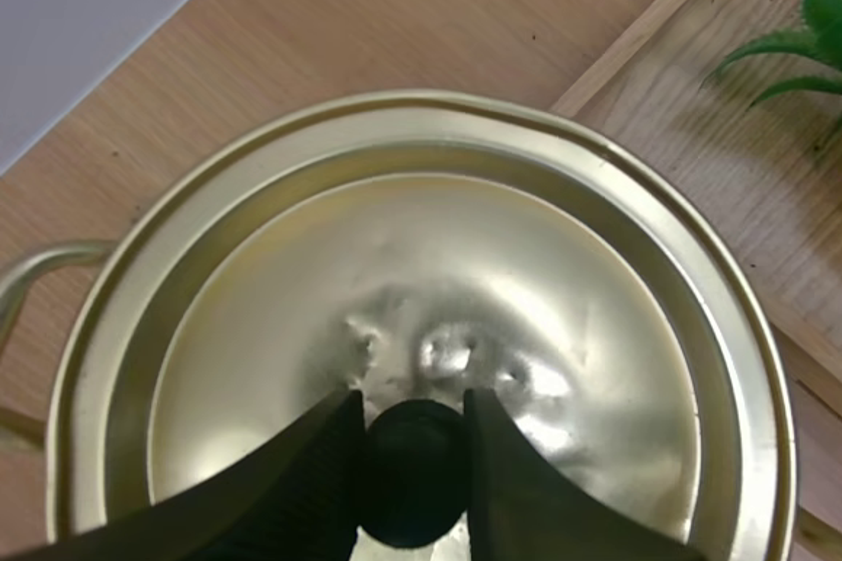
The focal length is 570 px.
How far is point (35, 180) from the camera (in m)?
0.221
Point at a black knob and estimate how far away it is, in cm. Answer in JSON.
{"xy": [413, 475], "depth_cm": 11.5}
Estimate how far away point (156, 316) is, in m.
0.137
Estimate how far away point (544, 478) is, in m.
0.083
